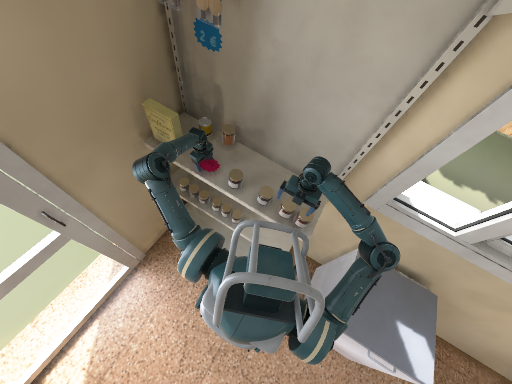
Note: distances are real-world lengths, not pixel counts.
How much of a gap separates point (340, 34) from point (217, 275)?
0.820 metres

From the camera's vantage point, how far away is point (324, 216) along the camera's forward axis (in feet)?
4.514

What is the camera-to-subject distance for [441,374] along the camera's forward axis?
1.698 meters

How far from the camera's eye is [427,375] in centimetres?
101.0

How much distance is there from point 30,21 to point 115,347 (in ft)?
6.195

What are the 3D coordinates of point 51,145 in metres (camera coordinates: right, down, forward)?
(-0.757, -0.172, 0.753)

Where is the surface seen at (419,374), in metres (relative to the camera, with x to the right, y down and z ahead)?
(0.810, 0.904, 1.007)

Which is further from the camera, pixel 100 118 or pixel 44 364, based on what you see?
pixel 44 364

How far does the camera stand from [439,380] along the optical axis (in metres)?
1.675

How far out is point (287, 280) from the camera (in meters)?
0.346

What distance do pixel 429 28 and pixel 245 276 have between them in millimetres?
755

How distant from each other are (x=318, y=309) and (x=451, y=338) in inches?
88.57

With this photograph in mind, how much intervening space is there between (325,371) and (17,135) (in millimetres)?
2262

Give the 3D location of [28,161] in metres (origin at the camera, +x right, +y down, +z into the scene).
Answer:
(-0.801, -0.107, 0.716)

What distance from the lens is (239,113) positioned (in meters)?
1.069

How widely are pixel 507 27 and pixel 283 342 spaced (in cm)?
201.9

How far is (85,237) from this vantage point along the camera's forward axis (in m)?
1.096

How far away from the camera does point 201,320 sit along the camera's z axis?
64.50 inches

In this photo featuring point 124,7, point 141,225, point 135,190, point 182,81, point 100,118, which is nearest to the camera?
point 124,7

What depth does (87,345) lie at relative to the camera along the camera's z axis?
1.462 metres

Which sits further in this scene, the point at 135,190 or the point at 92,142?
the point at 135,190

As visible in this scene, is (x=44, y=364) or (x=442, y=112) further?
(x=44, y=364)

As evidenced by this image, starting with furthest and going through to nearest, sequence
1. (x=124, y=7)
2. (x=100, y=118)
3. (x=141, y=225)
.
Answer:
(x=141, y=225) → (x=100, y=118) → (x=124, y=7)
